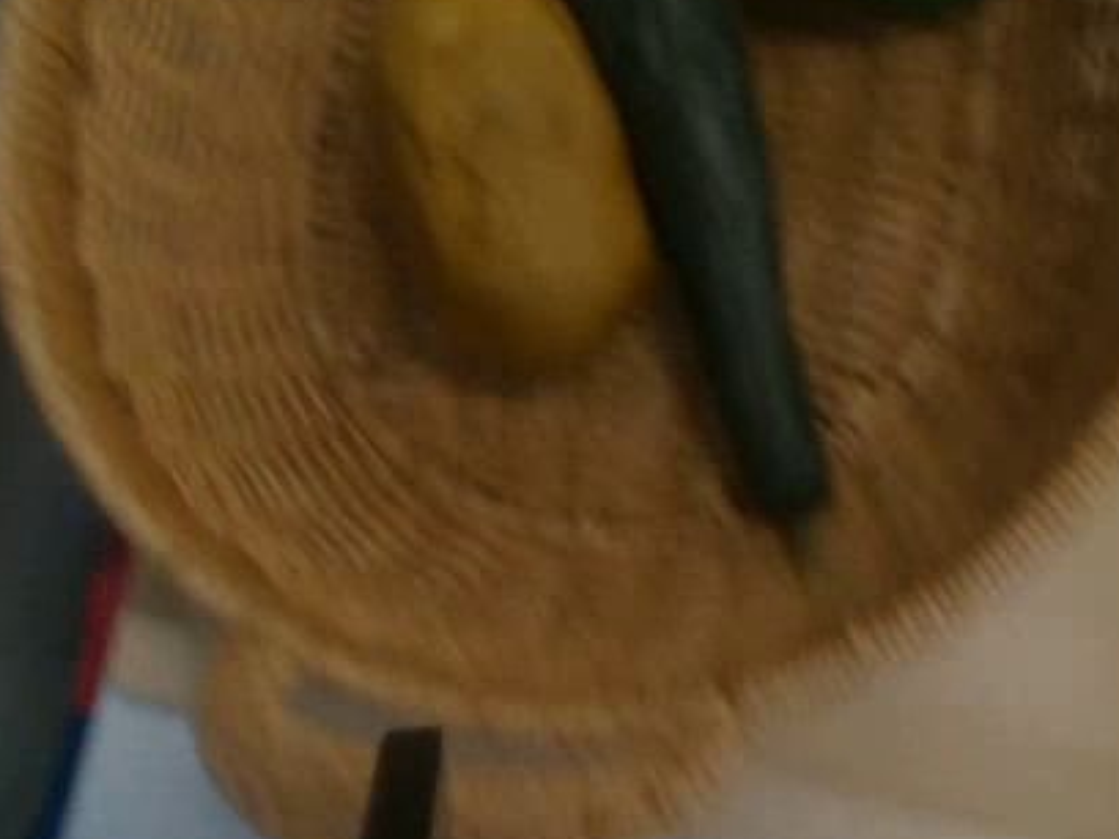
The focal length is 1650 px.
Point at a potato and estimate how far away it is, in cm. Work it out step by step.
Position in the image: (497, 122)
Edges: (403, 188), (620, 129)
Apparent span = √((620 − 403)² + (188 − 129)²) = 225 px
Physical span ≈ 5.0 cm
Depth = focal length × physical span ÷ apparent span = 1650 × 5.0 ÷ 225 = 36.7 cm
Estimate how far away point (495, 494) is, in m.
0.404
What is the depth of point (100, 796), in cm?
42.5
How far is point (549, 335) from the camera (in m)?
0.370
